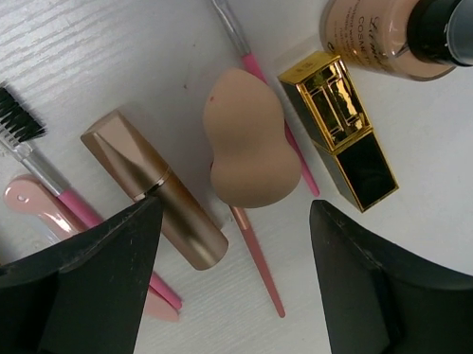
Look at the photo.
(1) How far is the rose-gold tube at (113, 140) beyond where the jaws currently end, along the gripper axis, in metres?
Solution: roughly 0.015m
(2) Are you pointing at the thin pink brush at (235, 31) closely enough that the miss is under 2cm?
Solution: nope
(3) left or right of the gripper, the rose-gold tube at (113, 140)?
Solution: left
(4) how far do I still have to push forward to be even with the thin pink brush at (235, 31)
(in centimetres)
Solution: roughly 5.8cm
